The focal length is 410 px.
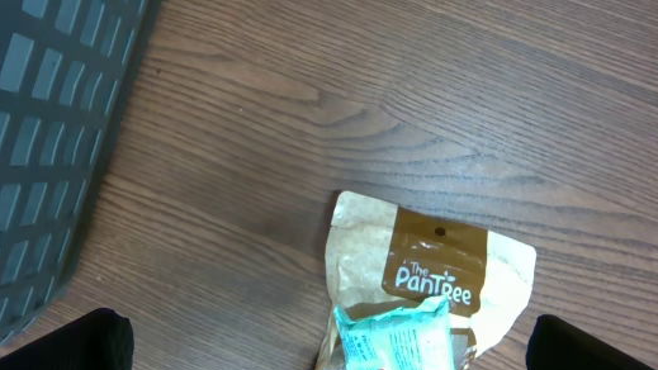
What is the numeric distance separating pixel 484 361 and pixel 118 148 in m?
0.334

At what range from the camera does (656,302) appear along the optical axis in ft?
1.032

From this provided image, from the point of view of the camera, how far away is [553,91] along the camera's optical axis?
12.38 inches

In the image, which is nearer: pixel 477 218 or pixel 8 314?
pixel 8 314

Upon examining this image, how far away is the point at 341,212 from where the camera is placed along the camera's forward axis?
11.69 inches

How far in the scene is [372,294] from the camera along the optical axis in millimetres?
284

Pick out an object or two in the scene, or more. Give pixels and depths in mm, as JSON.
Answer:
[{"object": "basket", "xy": [5, 124], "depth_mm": 181}, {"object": "snack bag", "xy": [426, 295], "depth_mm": 274}]

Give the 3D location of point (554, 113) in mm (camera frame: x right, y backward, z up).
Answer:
(172, -315, 55)

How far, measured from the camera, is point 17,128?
189 mm

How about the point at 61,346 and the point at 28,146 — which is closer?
the point at 61,346

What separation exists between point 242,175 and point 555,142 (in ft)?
0.796

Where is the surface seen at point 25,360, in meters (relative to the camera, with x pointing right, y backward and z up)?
(-0.051, -0.067, -0.029)

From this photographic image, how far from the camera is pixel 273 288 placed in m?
0.324

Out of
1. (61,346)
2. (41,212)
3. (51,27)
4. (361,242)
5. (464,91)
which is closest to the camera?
(61,346)

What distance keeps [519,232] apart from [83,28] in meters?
0.318

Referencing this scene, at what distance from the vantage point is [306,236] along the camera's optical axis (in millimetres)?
322

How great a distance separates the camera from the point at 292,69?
0.321 metres

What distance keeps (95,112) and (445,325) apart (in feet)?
0.859
